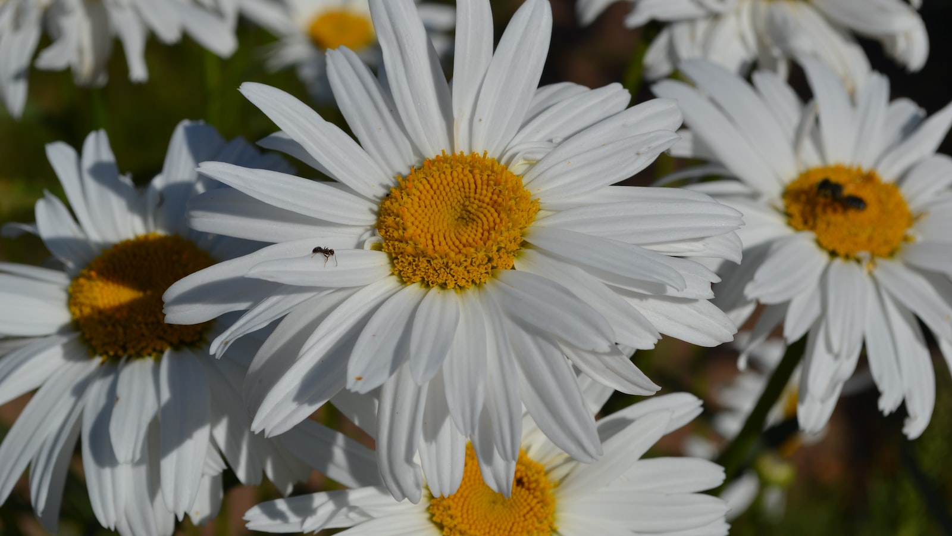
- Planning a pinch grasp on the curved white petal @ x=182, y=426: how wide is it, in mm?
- 8 millimetres
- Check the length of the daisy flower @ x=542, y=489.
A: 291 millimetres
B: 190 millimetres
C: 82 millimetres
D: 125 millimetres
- C
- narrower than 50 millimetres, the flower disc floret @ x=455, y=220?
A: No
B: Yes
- B
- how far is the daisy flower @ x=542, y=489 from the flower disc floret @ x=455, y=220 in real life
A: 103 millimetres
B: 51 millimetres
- B
